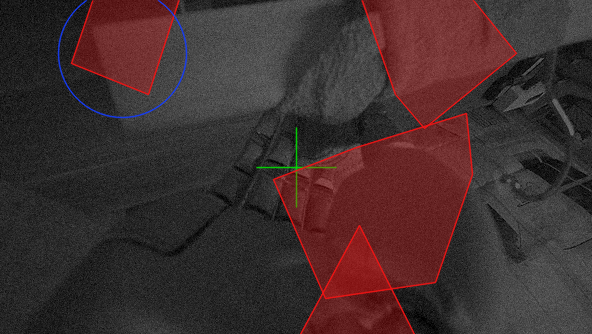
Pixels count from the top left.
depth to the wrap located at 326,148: 117 mm
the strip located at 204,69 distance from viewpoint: 83 mm
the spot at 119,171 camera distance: 450 mm
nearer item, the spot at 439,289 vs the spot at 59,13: the spot at 439,289
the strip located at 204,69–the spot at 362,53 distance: 64 mm
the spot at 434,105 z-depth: 640 mm
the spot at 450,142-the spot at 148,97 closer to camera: the spot at 148,97
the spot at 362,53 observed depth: 83 mm
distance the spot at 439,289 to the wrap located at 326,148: 83 mm
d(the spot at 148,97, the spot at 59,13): 308 mm
